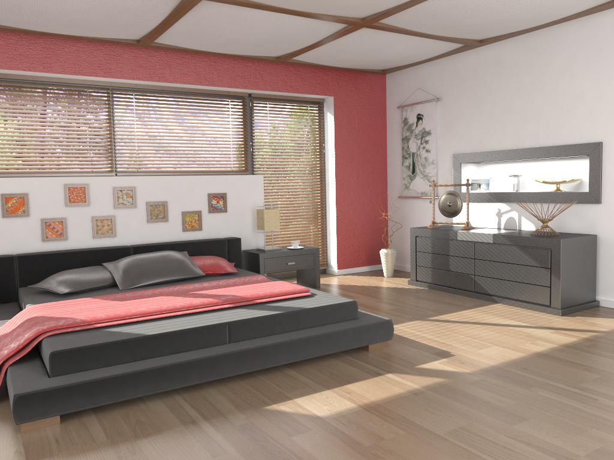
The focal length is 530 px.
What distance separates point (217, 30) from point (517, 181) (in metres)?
3.15

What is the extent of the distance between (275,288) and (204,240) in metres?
1.69

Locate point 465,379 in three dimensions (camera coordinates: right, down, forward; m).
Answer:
(0.86, 0.81, 2.88)

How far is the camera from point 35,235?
4.53 m

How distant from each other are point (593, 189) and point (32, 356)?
170 inches

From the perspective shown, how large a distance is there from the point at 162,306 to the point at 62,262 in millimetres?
1740

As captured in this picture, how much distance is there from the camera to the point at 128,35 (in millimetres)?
4486

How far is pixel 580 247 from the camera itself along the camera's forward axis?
4286 mm

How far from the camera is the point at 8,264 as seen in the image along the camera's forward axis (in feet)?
14.0

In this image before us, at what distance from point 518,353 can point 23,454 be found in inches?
107

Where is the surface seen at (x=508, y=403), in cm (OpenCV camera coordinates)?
(97, 84, 255)

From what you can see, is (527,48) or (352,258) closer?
(527,48)

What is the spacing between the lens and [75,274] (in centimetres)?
406

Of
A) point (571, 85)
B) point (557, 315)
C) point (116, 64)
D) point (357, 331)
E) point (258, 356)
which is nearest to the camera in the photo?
point (258, 356)

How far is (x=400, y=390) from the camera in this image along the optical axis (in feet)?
9.04

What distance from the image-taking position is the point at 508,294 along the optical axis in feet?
15.1

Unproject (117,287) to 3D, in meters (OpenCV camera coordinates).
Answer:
(-1.49, 0.45, 4.18)

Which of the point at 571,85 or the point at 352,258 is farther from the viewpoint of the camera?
the point at 352,258

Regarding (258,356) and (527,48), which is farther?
(527,48)

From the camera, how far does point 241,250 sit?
5.56m

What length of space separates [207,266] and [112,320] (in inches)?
63.9

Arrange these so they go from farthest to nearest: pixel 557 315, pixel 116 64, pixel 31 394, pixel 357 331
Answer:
pixel 116 64 > pixel 557 315 > pixel 357 331 > pixel 31 394

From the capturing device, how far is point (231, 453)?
2142mm
